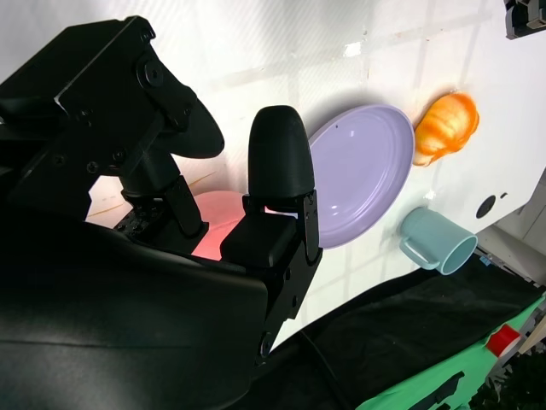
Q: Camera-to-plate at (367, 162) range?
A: Depth: 16.8 in.
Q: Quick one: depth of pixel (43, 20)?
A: Close to 8.2 in.
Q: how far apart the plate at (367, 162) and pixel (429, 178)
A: Looks like 6.5 in.
